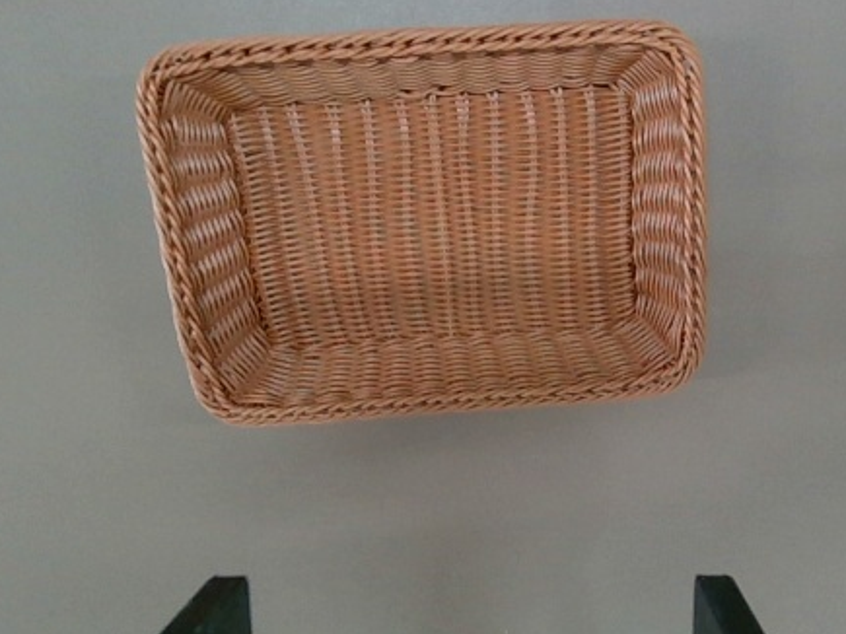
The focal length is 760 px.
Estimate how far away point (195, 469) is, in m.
0.573
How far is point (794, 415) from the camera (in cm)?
59.8
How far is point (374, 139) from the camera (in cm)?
51.6
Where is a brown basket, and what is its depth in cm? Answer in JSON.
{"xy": [413, 220], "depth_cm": 53.3}
